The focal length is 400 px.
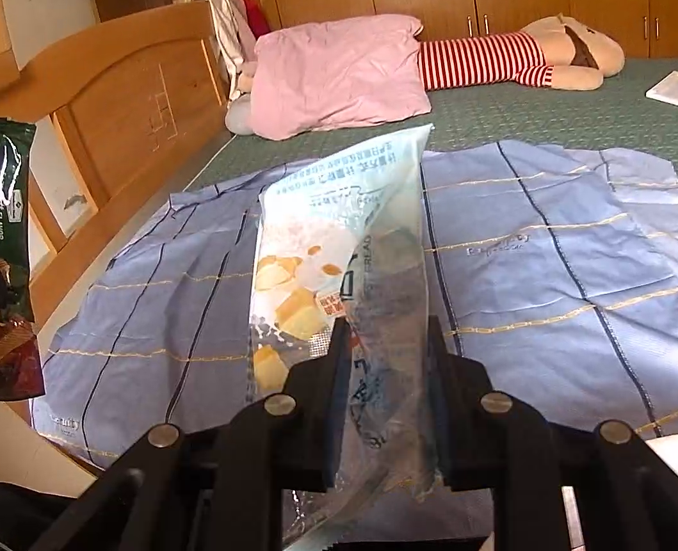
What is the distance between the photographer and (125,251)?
2.485 feet

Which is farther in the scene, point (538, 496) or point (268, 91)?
point (268, 91)

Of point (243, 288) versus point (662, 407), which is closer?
point (662, 407)

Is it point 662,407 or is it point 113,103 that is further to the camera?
point 113,103

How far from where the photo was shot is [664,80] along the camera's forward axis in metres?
0.826

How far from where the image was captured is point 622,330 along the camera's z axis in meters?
0.343

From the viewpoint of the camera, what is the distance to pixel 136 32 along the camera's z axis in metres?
0.747

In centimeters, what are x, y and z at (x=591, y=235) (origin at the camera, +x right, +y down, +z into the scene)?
(34.5, -4.8, 46.0)

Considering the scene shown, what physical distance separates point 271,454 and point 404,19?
1298 mm

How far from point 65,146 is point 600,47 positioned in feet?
4.772

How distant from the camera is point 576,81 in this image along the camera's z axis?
87.8cm

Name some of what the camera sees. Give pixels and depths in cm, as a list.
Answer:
- pillow (338, 77): 98.1 cm
- cloth (524, 276): 44.8 cm
- plush toy (530, 61): 95.1 cm

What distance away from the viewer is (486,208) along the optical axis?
1.881 ft

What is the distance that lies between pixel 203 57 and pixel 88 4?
155.0 centimetres

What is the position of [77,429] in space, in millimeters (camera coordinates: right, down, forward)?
(-361, 217, 422)

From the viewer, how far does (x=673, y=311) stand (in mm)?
329

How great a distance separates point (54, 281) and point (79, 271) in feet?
0.221

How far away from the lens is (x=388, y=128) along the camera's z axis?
919 millimetres
